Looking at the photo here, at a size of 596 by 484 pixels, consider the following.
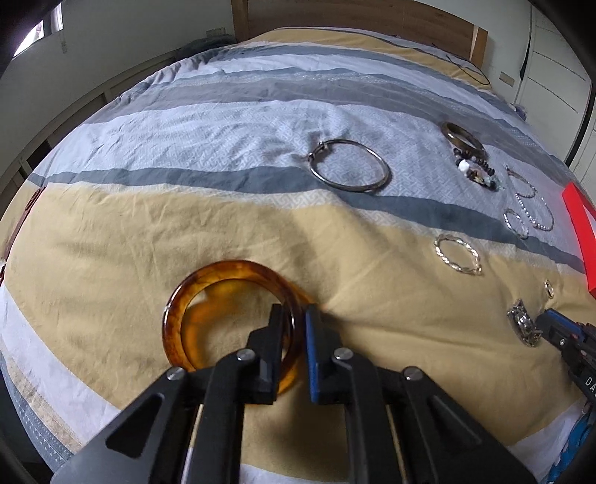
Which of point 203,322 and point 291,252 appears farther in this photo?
point 291,252

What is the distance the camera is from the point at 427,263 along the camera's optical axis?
124 millimetres

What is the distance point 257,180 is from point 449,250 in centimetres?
15.0

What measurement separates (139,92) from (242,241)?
27.58 inches

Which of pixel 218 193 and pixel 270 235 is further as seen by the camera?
pixel 218 193

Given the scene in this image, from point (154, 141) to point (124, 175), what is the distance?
0.225ft

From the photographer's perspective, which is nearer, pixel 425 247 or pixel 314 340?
pixel 314 340

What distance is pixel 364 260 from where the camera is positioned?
0.124m

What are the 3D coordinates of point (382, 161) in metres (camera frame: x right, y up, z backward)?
(0.078, 0.080, -0.183)

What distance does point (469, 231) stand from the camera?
0.140m

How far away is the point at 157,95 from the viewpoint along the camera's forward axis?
375mm

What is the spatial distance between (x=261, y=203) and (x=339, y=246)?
6.3 centimetres

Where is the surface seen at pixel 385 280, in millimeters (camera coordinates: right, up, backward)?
(49, -16, -116)

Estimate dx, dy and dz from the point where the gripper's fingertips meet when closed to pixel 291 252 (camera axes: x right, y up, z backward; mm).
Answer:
(-2, 34, -3)

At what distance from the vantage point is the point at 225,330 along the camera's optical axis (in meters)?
0.110

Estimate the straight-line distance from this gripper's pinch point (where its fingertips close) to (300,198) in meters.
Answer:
0.075

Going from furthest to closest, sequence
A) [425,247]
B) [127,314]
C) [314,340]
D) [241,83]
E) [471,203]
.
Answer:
[241,83]
[471,203]
[425,247]
[127,314]
[314,340]

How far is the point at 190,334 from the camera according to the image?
0.357ft

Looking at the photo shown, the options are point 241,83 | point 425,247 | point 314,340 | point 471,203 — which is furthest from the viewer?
point 241,83

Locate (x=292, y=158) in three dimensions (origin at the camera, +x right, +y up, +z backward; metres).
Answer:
(-0.002, 0.078, -0.183)

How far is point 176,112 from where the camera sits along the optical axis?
0.278 m

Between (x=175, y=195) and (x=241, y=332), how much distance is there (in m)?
0.123

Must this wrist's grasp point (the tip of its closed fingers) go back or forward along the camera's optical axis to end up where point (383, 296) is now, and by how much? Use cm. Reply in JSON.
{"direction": "back", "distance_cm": 1.9}

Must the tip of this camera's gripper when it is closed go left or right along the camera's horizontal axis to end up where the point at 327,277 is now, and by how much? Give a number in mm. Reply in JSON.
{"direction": "right", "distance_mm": 18}

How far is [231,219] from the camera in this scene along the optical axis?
0.486 feet

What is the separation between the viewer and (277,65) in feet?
1.471

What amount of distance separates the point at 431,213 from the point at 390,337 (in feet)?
0.338
